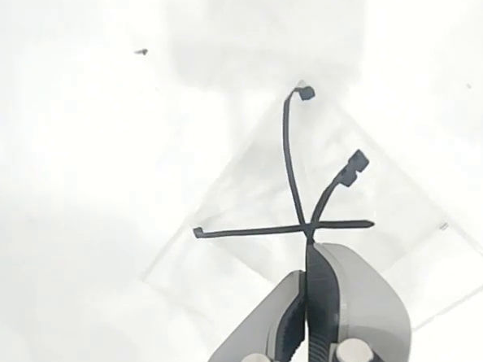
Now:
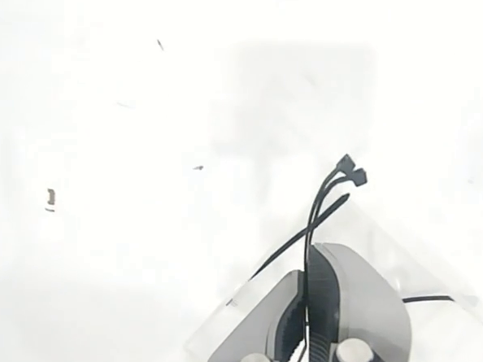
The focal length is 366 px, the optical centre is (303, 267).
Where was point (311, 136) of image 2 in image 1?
[286, 12]
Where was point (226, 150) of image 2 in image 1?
[178, 26]
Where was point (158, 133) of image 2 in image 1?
out of view
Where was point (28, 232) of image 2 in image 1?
out of view
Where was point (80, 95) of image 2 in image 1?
out of view
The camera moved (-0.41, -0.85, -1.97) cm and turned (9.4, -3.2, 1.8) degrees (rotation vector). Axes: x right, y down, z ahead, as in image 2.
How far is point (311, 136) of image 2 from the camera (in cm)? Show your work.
Match in image 1: (286, 12)
Lens distortion: small
Without the rotation = (286, 12) rotated by (-9.4, 3.2, -1.8) degrees = (301, 93)
Parallax in y = 93 − 136 = -43 px
Pixels from centre = 93 − 267 = -174 px
Depth = (focal length × move down − pixels from centre × move ahead) ÷ parallax = (366 × (-0.85) − (-174) × (-1.97)) ÷ (-43) = (-311.1 − 342.78) ÷ (-43) = -653.88 ÷ (-43) = 15.2 cm
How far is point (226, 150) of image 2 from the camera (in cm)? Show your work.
Match in image 1: (178, 26)
Lens distortion: small
Without the rotation = (178, 26) rotated by (-9.4, 3.2, -1.8) degrees = (204, 111)
Parallax in y = 111 − 150 = -39 px
Pixels from centre = 111 − 267 = -156 px
Depth = (focal length × move down − pixels from centre × move ahead) ÷ parallax = (366 × (-0.85) − (-156) × (-1.97)) ÷ (-39) = (-311.1 − 307.32) ÷ (-39) = -618.42 ÷ (-39) = 15.9 cm
